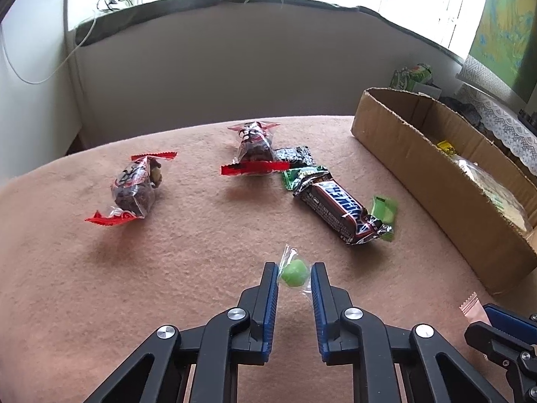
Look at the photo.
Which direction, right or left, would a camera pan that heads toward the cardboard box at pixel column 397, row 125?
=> right
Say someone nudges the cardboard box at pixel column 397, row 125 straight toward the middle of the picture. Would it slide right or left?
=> left
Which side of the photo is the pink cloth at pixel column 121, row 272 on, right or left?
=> left
